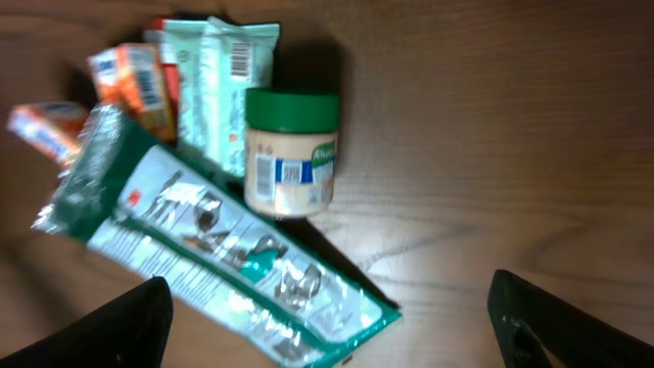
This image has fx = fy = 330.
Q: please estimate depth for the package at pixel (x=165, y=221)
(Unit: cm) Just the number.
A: 26.7
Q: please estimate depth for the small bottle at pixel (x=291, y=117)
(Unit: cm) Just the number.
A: 20.7
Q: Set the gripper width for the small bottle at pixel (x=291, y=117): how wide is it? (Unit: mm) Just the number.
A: 60
